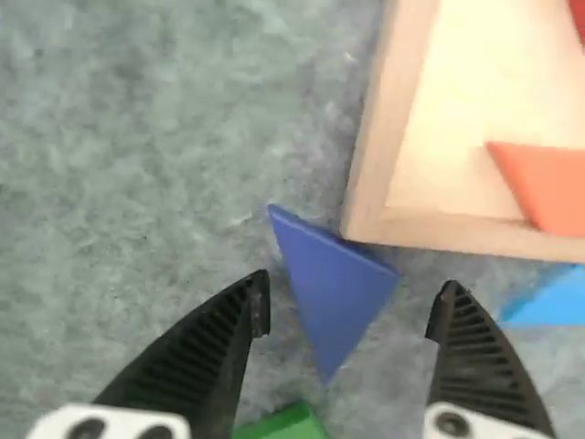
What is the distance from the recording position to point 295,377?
0.538 feet

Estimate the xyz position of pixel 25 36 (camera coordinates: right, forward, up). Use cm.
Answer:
(-6.3, 10.0, 4.3)

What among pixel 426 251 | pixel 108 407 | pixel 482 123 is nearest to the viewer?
pixel 108 407

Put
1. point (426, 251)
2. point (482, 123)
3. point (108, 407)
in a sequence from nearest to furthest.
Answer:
point (108, 407), point (482, 123), point (426, 251)

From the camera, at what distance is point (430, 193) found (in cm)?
13.0

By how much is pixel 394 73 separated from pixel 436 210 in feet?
0.156

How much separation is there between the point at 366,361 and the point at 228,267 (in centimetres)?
7.1

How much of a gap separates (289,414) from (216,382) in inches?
3.49

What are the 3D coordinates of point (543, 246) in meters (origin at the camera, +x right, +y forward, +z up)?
(0.086, 0.141, -0.011)

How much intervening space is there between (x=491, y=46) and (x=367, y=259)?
2.78 inches

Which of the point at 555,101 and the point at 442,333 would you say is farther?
the point at 555,101

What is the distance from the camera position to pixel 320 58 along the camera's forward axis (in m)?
0.112

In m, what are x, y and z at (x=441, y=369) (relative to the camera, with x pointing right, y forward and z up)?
(0.033, 0.089, -0.033)

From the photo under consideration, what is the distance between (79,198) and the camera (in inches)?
4.71

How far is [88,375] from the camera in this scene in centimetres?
14.7

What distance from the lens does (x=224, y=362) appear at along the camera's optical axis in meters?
0.093

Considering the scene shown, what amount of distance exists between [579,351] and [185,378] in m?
0.185

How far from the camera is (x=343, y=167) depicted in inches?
5.04

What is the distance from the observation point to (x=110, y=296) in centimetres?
13.5

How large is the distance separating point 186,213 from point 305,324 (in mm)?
57

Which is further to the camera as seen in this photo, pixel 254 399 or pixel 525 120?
pixel 254 399

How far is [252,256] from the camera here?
137 mm

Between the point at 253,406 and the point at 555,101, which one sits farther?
the point at 253,406
